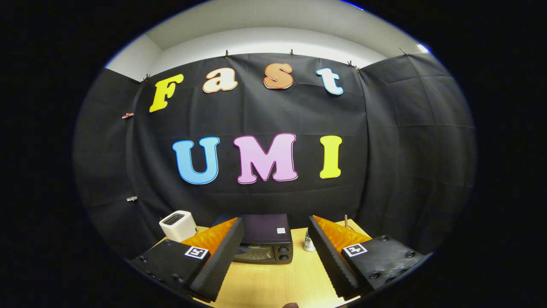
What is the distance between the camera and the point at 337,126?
871mm

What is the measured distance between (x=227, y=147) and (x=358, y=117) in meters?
0.96

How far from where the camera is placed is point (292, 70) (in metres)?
0.80

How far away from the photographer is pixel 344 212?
931 mm

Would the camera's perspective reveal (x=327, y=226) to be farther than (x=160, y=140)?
No

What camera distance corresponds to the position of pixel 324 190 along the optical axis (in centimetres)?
89.2

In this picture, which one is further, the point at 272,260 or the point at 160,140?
the point at 160,140

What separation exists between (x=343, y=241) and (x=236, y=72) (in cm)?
105.5

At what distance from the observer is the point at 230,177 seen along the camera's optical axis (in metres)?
0.81

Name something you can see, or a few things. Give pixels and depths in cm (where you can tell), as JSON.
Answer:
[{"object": "black toaster oven", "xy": [263, 241], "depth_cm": 40.8}, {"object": "small bottle", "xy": [308, 243], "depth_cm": 51.8}, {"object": "white box", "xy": [178, 225], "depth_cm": 49.8}, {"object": "wooden desk", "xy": [273, 282]}]

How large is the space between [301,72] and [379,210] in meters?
1.30

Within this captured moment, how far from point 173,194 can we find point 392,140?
161.5 cm

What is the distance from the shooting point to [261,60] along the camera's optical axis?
0.76 m

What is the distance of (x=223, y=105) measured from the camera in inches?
30.31

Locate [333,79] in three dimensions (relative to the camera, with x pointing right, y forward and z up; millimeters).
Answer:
(437, 846, 709)

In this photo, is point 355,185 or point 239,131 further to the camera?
point 355,185

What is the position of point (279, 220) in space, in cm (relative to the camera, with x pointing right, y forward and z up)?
(1.1, 54.4, -29.9)

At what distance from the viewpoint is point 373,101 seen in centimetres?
82.3
